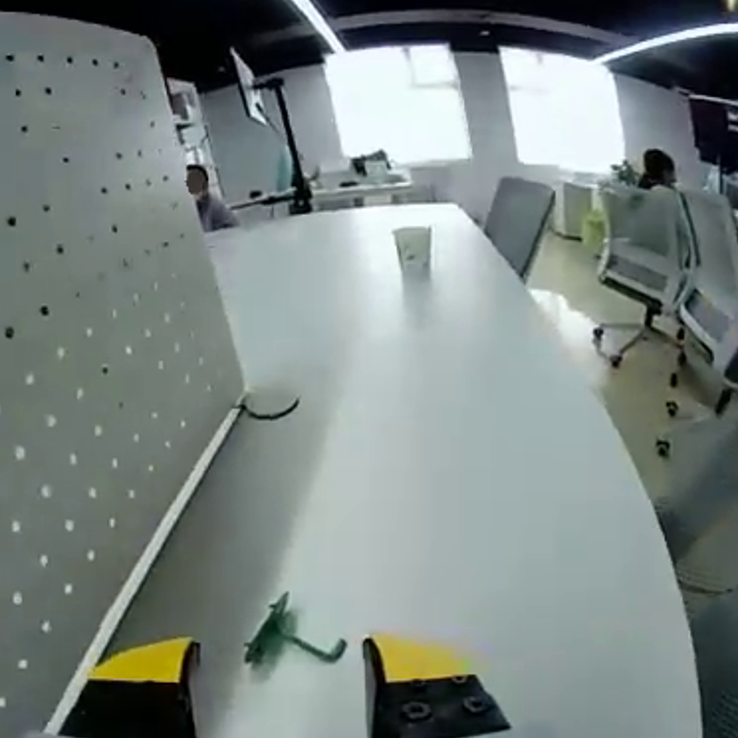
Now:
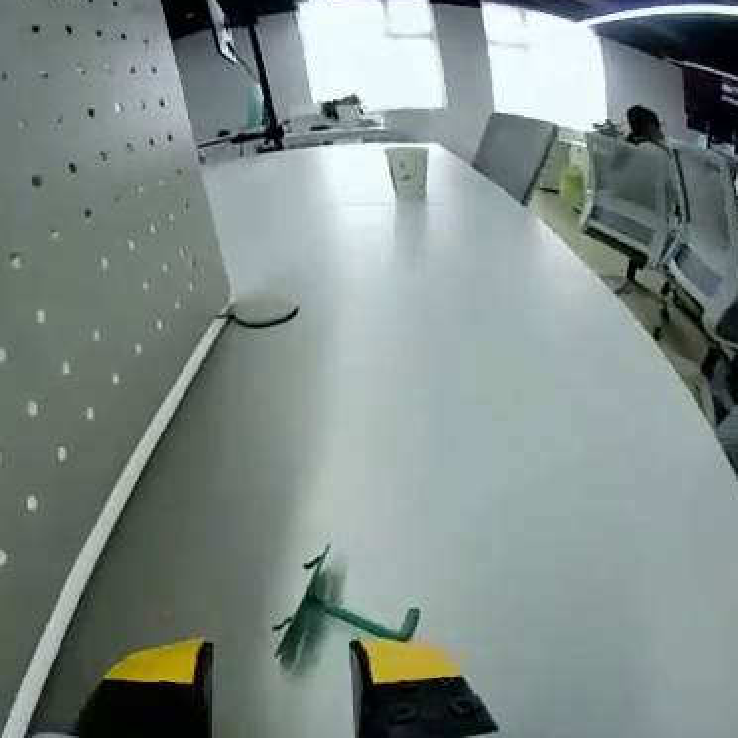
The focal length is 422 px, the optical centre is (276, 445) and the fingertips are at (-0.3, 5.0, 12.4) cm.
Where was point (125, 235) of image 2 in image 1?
[140, 321]
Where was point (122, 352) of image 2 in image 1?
[143, 441]
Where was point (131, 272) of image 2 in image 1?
[148, 359]
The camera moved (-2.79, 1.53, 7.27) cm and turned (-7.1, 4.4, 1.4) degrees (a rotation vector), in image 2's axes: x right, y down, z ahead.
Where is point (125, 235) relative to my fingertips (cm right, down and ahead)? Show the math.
In image 1: (140, 321)
Lens distortion: too large to triangulate
Depth by eye ~ 18.6 cm
Right of the camera ~ -7.7 cm
Down from the camera ~ -10.8 cm
Offset = (right, down, depth) - fingertips = (-7.7, -10.8, 18.6) - (-0.3, 5.0, 12.4) = (-7.4, -15.8, 6.2) cm
If I closed now, would that point be between the fingertips? no
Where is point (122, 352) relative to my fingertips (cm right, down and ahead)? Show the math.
In image 1: (143, 441)
Lens distortion: too large to triangulate
Depth by eye ~ 19.6 cm
Right of the camera ~ -7.7 cm
Down from the camera ~ -4.6 cm
Offset = (right, down, depth) - fingertips = (-7.7, -4.6, 19.6) - (-0.3, 5.0, 12.4) = (-7.4, -9.6, 7.2) cm
If I closed now, would that point be between the fingertips? no
